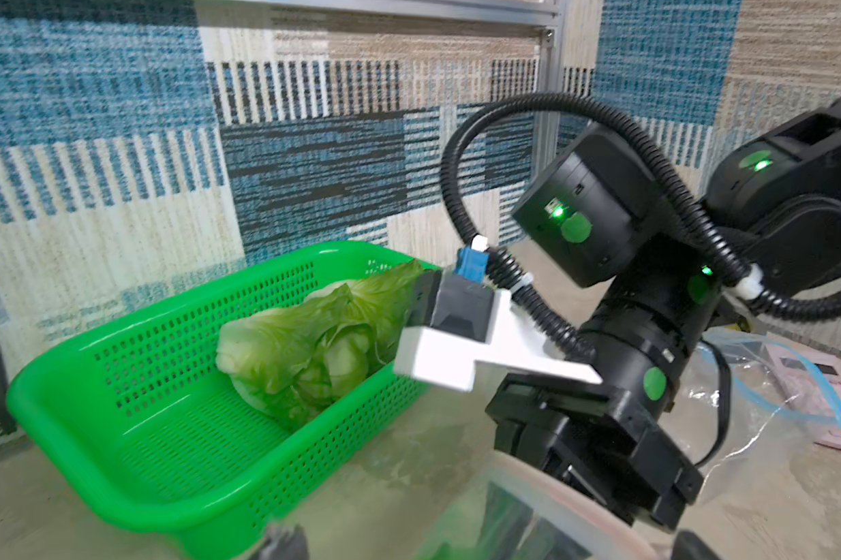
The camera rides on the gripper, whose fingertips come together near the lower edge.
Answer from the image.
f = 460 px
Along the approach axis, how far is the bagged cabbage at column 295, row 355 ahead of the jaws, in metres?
0.269 m.
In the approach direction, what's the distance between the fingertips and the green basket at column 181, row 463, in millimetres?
232 mm.
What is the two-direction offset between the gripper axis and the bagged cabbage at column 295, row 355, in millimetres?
Left: 165 mm, then down: 139 mm.
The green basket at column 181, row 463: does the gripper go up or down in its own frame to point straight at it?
Down.
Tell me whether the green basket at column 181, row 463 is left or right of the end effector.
Left.
